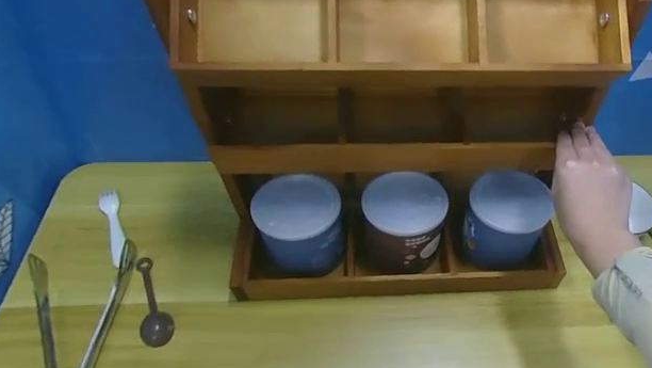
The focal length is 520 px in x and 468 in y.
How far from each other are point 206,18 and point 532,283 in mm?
507

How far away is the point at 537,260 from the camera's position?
2.111 ft

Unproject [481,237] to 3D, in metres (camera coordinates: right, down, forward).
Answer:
(0.198, 0.077, 0.643)

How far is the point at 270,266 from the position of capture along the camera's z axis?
682 mm

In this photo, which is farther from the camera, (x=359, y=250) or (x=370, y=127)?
(x=359, y=250)

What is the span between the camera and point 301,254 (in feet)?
2.13

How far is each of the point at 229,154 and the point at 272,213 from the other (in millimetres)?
108

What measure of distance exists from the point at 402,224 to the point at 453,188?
0.17 metres

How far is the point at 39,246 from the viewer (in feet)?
2.55

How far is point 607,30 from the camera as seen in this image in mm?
452

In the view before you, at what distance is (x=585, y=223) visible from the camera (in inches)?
17.11

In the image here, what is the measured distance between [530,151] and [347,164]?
0.657ft

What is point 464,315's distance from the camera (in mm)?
635

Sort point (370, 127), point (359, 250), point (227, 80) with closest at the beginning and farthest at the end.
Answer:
point (227, 80), point (370, 127), point (359, 250)

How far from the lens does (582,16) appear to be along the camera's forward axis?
477mm

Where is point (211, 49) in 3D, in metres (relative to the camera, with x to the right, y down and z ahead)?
(-0.103, -0.137, 0.503)

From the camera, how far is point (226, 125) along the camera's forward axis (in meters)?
0.61

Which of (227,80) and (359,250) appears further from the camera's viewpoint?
(359,250)

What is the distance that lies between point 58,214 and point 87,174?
0.08 meters

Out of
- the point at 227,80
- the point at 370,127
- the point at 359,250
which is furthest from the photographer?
the point at 359,250

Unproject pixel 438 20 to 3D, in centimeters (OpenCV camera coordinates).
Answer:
(10.7, -17.4, 48.9)

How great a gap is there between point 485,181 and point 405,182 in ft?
0.33
